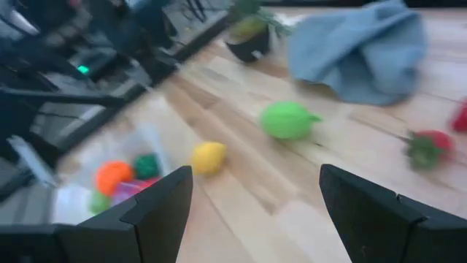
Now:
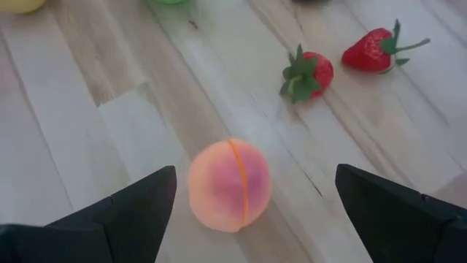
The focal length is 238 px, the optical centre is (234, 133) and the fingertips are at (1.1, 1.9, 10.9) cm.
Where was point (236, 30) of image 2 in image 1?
[350, 138]
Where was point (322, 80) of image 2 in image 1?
[445, 147]
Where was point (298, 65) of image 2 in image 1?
[416, 142]
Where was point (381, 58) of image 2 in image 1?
out of view
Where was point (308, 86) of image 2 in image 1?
[435, 154]
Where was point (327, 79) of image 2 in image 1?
[449, 144]
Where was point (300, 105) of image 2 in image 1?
[436, 171]
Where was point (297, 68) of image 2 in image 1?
[417, 145]
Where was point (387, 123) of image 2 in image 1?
out of view
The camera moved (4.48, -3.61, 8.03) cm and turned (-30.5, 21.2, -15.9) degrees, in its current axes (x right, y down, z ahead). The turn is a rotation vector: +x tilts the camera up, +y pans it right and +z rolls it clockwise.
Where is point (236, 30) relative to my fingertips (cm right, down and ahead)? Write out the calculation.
Match in image 1: (350, 138)
Lens distortion: small
With the camera's turn undone = (350, 138) rotated by (30.5, -21.2, 15.9) degrees = (272, 28)
Parallax in x = 272 - 236 = 36 px
Pixels from centre = 272 - 234 = 38 px
Depth = (focal length · move right - pixels from centre · move ahead) / parallax = (238 · 4.48 - 38 · 8.03) / 36 = (1066.24 - 305.14) / 36 = 761.1 / 36 = 21.1 cm
Right of the camera = (x - centre x) · depth / focal length = (236 - 234) · 21.1 / 238 = 0.2 cm
Down from the camera = (y - centre y) · depth / focal length = (30 - 133) · 21.1 / 238 = -9.1 cm
From the fingertips = (right, down, depth) - fingertips = (0.2, -9.1, 21.1) - (1.1, 1.9, 10.9) = (-0.9, -11.0, 10.2) cm
Between the fingers? no
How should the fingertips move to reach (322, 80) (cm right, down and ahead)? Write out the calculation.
Match in image 1: (445, 147)
Lens distortion: small, but the parallax is too slight for a reliable depth
Estimated depth ≈ 16.5 cm
Right of the camera = (x - centre x) · depth / focal length = (322 - 234) · 16.5 / 238 = 6.1 cm
Down from the camera = (y - centre y) · depth / focal length = (80 - 133) · 16.5 / 238 = -3.7 cm
From the fingertips = (right, down, depth) - fingertips = (6.1, -3.7, 16.5) - (1.1, 1.9, 10.9) = (5.0, -5.6, 5.6) cm
Between the fingers? no
